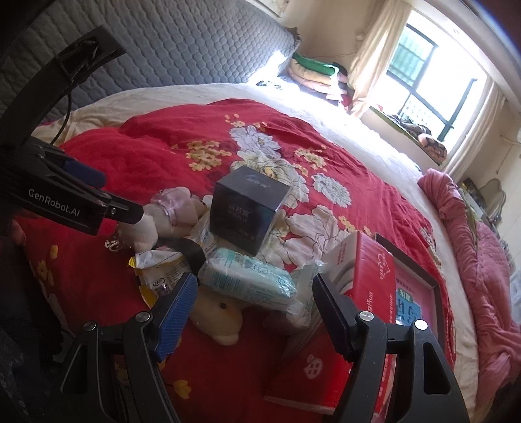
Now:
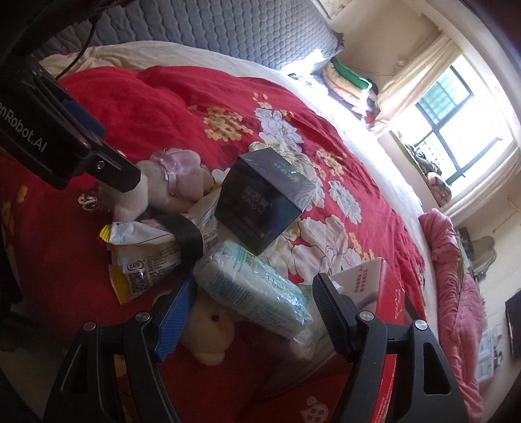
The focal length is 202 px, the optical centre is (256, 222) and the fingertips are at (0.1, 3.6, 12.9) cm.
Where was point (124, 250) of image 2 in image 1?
[148, 272]
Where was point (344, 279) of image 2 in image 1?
[330, 256]
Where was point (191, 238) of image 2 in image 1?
[194, 253]
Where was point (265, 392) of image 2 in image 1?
[280, 364]
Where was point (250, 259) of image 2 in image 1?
[239, 257]
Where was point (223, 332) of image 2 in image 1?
[232, 316]
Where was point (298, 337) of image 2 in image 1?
[290, 308]
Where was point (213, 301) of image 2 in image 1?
[218, 294]
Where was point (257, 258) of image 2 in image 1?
[250, 256]
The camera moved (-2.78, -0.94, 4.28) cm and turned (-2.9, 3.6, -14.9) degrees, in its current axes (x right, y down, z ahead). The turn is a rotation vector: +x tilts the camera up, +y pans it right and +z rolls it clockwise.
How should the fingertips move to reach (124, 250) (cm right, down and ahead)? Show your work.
Same point in image 1: (148, 272)
Lens distortion: too large to triangulate
Depth ~ 10.9 cm
Right of the camera ~ -8.5 cm
Down from the camera ~ 1.8 cm
From the fingertips = (right, down, depth) - fingertips = (-8.5, 1.8, 10.9) - (0.1, 3.6, 12.9) = (-8.6, -1.8, -2.0) cm
If I closed now, would that point be between the fingertips? no
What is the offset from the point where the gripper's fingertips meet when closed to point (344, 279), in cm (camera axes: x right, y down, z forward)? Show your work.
Same point in image 1: (330, 256)
Lens distortion: too large to triangulate
Depth ~ 17.8 cm
Right of the camera ~ 8.5 cm
Down from the camera ~ 5.5 cm
From the fingertips = (right, down, depth) - fingertips = (8.5, 5.5, 17.8) - (0.1, 3.6, 12.9) = (8.4, 1.9, 4.9) cm
If I closed now, would that point be between the fingertips? no
